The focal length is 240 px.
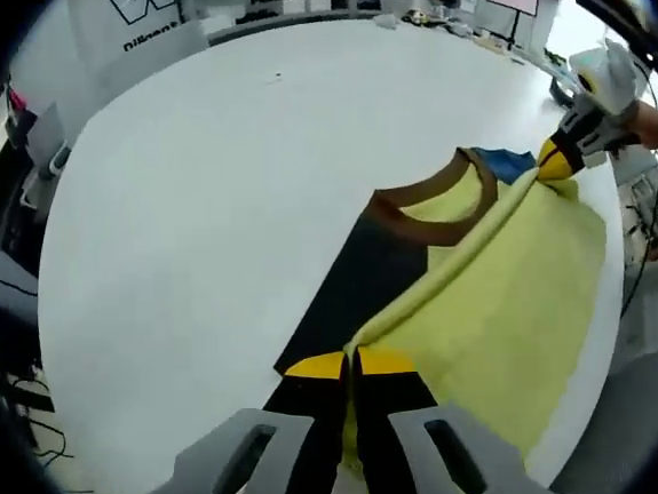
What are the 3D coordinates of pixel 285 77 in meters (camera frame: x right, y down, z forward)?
(-0.073, -0.266, 0.311)

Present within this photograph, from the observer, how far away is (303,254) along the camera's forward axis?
0.157 meters

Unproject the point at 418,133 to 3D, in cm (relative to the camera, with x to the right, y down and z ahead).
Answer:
(9.3, -12.1, 22.5)

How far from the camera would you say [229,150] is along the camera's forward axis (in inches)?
8.51

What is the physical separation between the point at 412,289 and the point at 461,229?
0.203 feet

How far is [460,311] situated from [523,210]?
0.394 ft

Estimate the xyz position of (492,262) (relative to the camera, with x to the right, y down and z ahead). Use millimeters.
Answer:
(113, 11, 141)

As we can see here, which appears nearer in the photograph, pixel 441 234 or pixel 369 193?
pixel 441 234

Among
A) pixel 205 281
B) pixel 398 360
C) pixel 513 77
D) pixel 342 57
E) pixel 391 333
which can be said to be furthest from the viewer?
pixel 513 77

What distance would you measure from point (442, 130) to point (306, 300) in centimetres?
23.2

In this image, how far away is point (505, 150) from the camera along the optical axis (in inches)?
8.00

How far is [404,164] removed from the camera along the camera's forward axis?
199 mm

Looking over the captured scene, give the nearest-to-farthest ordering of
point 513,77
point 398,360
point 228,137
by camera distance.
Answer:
1. point 398,360
2. point 228,137
3. point 513,77

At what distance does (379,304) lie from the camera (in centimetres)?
13.2

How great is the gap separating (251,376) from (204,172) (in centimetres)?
18.2

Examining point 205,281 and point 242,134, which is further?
point 242,134

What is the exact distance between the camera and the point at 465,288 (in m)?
0.134

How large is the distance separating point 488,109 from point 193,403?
486mm

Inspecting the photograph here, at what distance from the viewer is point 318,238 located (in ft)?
0.535

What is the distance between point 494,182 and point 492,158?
4.3cm

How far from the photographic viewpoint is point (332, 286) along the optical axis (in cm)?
14.3

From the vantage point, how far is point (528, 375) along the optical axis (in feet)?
0.336

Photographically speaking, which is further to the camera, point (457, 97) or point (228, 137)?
point (457, 97)
